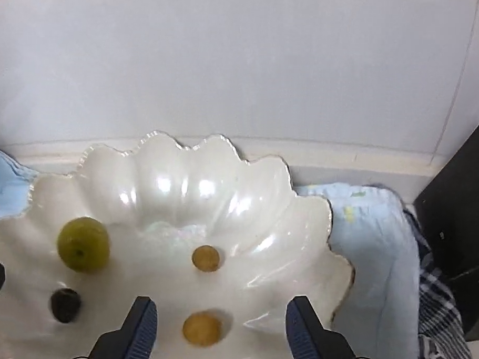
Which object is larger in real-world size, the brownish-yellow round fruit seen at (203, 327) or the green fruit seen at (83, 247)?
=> green fruit
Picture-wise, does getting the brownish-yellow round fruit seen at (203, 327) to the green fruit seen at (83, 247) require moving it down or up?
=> up
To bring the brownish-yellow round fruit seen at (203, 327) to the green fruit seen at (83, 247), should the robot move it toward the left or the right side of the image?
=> left
